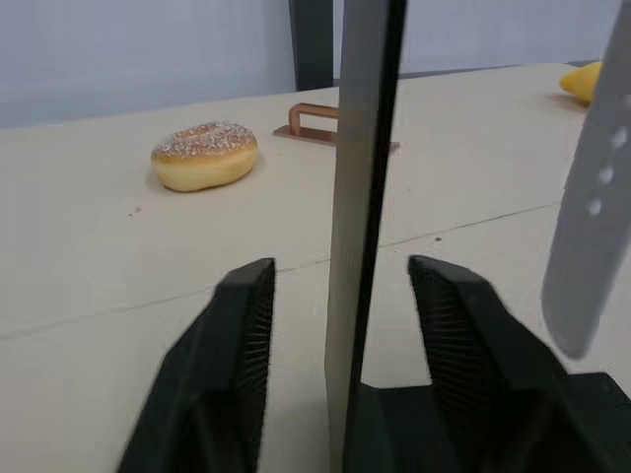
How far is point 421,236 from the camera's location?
249 mm

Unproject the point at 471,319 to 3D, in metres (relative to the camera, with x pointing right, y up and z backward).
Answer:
(0.028, -0.015, -0.067)

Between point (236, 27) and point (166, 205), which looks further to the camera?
point (236, 27)

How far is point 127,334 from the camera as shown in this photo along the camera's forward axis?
18.8cm

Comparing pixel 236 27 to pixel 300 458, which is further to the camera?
pixel 236 27

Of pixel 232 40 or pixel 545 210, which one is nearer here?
pixel 545 210

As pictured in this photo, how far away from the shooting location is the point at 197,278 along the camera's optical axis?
0.730 feet

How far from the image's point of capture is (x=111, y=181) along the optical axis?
33.9 cm

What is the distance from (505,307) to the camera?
0.068 m

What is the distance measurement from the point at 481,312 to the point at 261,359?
4.1 centimetres

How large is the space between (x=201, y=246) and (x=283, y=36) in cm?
59.9

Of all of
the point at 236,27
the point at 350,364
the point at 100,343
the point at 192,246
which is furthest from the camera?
the point at 236,27

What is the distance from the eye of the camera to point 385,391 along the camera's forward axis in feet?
0.485

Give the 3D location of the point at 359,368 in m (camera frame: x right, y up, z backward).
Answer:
(0.009, -0.025, -0.073)

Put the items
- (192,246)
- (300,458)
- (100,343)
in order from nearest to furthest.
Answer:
(300,458), (100,343), (192,246)

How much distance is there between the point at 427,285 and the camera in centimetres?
8.8

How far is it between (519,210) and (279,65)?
596mm

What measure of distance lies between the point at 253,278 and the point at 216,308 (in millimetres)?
12

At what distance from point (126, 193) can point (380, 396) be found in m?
0.265

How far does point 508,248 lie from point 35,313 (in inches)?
10.63

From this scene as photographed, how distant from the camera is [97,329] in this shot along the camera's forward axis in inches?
7.52

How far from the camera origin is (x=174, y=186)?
12.23 inches

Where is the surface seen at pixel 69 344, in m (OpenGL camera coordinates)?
(-0.116, -0.052, -0.184)
